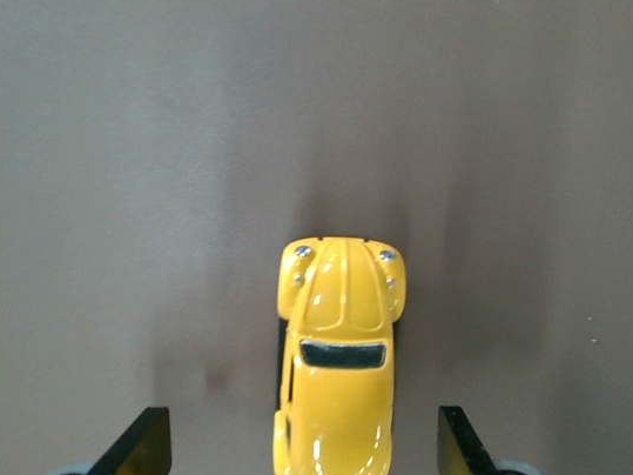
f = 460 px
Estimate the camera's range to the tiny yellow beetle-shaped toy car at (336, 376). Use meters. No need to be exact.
0.15 m.

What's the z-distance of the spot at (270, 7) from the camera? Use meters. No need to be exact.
0.17 m.

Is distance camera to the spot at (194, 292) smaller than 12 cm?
No.

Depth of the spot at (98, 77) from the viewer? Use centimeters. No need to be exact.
17 cm.

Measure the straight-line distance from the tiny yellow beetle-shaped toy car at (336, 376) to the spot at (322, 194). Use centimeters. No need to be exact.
7 cm.

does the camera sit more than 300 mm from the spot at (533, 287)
No.

